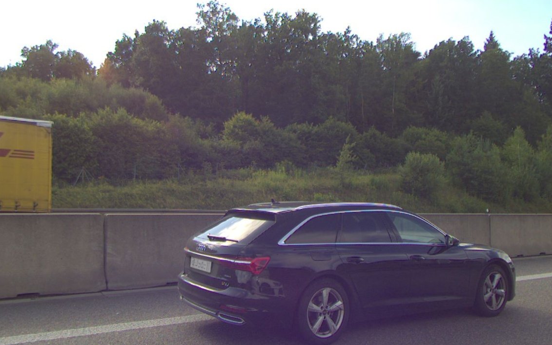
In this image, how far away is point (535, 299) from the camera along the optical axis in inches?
302

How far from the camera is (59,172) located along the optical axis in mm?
16911

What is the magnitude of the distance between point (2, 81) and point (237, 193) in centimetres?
3466

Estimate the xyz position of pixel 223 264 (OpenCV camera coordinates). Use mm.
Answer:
(-498, 828, 4458)

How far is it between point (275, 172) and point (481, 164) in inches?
956

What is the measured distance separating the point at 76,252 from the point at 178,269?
3.12 m

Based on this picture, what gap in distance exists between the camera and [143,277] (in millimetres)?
7668

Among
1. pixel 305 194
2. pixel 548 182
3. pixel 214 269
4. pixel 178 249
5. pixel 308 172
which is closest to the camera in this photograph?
pixel 214 269

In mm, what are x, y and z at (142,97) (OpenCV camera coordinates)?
(-17445, -9404, 61861)

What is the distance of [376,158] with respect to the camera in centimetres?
5707

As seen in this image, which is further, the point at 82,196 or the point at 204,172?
the point at 204,172

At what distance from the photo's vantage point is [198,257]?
15.5 ft

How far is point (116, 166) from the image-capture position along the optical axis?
3607 centimetres

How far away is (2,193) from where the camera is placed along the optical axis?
15.8m

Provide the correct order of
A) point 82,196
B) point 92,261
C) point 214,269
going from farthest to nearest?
1. point 82,196
2. point 92,261
3. point 214,269

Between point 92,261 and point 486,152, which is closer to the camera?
point 92,261

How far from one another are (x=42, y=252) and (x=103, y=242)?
927 millimetres

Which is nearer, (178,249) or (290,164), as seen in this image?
(178,249)

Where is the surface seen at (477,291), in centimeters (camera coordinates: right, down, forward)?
(265, 152, 653)

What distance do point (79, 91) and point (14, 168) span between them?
4350 cm

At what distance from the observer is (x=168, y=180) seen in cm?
3343

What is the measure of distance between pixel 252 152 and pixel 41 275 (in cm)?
3917

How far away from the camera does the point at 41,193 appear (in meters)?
16.5
